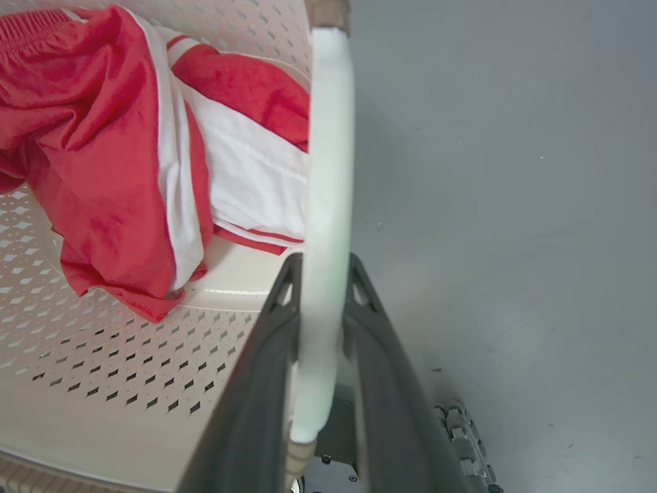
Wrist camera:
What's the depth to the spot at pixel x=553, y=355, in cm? 44.5 cm
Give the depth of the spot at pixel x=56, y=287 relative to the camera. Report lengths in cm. 25.6 cm
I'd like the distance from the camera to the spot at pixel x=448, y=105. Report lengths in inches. 15.3 in
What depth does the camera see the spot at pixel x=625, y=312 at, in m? 0.413 m
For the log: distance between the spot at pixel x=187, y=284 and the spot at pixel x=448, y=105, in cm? 33.8 cm
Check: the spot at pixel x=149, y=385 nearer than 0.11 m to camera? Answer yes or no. No
